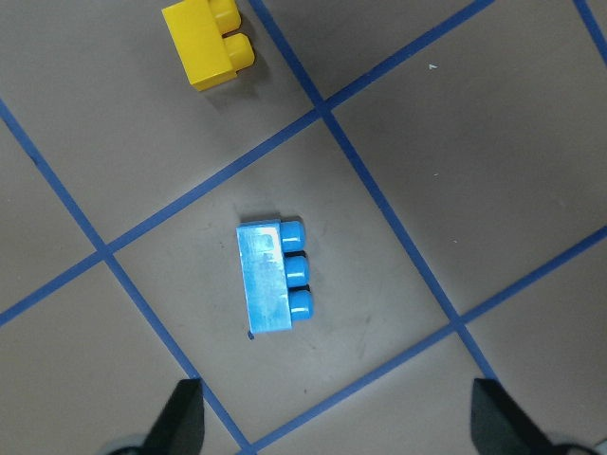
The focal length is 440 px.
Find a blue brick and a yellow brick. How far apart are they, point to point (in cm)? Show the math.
Blue brick: at (274, 290), depth ≈ 38.1 cm
Yellow brick: at (205, 43), depth ≈ 35.3 cm
Offset in the image plane ≈ 21.0 cm
Depth offset = 38.1 - 35.3 = 2.8 cm
Total distance = √(offset in the image plane² + depth offset²) = √(21.0² + 2.8²) = 21.2 cm
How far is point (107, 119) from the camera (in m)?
0.39
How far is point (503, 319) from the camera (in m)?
0.42
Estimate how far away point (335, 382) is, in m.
0.43
